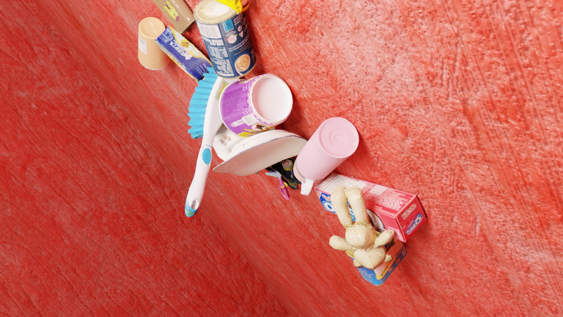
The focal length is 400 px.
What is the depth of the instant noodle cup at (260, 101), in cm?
69.8
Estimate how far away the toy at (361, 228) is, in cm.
63.5
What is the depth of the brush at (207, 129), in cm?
73.8
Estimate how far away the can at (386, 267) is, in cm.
73.5
